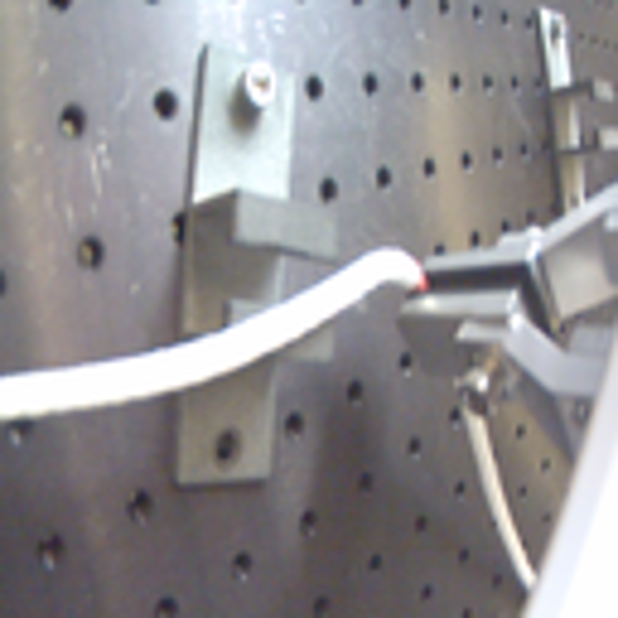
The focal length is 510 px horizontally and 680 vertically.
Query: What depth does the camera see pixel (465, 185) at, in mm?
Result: 199 mm.
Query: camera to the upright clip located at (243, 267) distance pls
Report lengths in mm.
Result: 134 mm.
